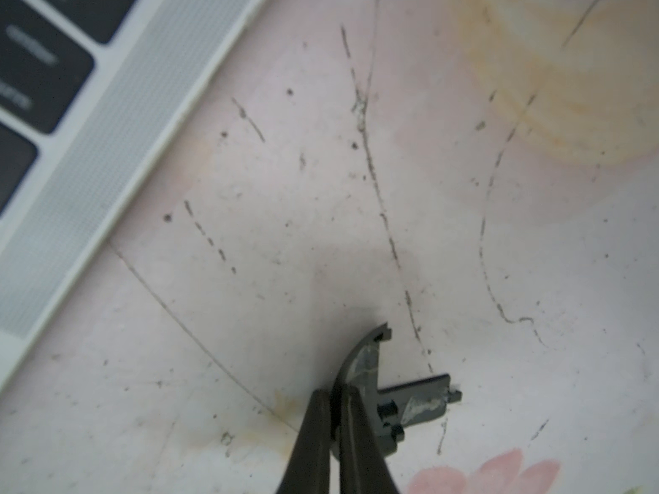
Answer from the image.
How far into the scene is the spot at [493, 270], counting from the camera in inches? Round it. Digits only.
4
Tell me the distance from the viewpoint to the spot at [616, 283]. Give it in inches. Round it. Digits only.
5
How far are the thin black cover plate at [412, 404] and the counter at [544, 256] from each other in inches? Round it. Digits only.
3
Find the depth of the thin black cover plate at [412, 404]. Give it in inches. Round it. Digits only.
4
Okay, the spot at [364, 227] versus the counter at [544, 256]: which one's closer to the camera?
spot at [364, 227]
